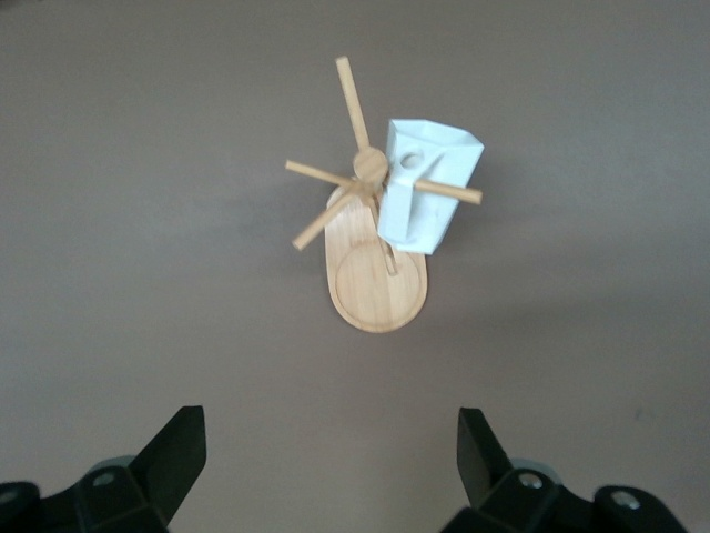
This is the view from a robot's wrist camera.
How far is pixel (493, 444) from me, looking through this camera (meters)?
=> 0.12 meters from the camera.
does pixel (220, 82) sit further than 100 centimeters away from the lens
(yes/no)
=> No.
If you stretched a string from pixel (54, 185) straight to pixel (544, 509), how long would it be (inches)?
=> Estimated: 28 inches.
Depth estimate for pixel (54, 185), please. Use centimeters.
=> Somewhere near 61 centimeters.
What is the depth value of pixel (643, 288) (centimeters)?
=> Its depth is about 60 centimeters.
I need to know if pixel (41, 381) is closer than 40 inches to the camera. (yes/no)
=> Yes.
